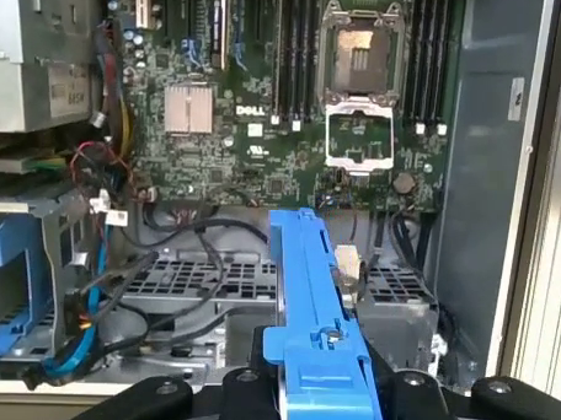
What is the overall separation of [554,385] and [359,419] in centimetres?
59.7

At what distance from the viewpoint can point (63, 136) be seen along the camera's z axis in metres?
0.419

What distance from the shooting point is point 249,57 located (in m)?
0.448

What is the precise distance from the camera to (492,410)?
0.111 m

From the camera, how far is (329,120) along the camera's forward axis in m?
0.463

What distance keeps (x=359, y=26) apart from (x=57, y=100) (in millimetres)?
268

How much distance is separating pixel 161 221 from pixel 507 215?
0.319 metres

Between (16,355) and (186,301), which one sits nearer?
(16,355)

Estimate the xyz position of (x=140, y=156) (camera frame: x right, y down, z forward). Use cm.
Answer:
(-13.6, -5.2, 47.0)

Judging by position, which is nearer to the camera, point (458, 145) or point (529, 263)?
point (529, 263)

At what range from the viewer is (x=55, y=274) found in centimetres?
36.7

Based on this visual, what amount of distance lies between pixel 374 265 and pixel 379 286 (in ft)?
0.168

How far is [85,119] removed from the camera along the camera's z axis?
443 millimetres

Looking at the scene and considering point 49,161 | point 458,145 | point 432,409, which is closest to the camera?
point 432,409

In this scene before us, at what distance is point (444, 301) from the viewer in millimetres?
481

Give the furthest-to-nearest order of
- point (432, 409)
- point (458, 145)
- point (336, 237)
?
point (336, 237), point (458, 145), point (432, 409)

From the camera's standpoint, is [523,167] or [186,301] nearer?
[523,167]

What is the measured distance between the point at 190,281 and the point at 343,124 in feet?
0.684

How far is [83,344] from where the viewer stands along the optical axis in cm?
36.8

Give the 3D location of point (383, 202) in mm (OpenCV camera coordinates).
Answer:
(103, -8, 491)

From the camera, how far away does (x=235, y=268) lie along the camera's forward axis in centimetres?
49.7

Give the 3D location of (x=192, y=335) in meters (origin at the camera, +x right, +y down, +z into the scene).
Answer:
(-0.075, 0.108, 0.418)

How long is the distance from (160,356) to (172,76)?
25.2 cm
